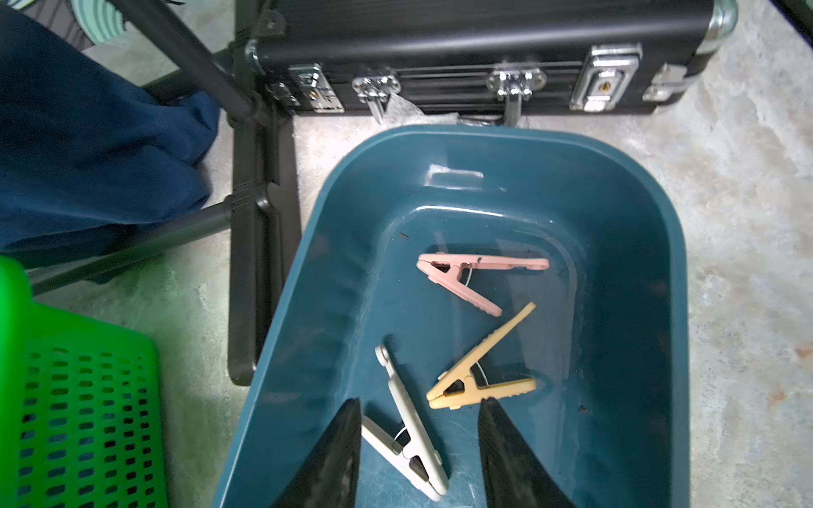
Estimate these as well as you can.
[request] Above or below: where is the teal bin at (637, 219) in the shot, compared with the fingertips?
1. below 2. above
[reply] 2. above
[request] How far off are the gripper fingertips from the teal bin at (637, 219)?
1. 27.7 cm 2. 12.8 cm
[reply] 2. 12.8 cm
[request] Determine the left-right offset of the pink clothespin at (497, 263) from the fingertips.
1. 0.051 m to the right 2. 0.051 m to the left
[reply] 1. 0.051 m to the right
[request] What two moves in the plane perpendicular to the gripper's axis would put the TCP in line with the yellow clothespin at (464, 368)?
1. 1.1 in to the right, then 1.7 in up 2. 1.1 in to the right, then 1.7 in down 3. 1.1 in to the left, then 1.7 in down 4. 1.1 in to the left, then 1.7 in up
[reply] 2. 1.1 in to the right, then 1.7 in down
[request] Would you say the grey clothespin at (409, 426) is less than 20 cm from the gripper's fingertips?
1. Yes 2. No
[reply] 1. Yes
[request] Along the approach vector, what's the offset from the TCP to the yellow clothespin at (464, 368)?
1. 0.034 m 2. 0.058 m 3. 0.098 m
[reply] 2. 0.058 m
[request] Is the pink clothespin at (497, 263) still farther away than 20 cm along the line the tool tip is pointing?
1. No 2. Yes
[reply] 1. No
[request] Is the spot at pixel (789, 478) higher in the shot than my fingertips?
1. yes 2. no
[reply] 2. no
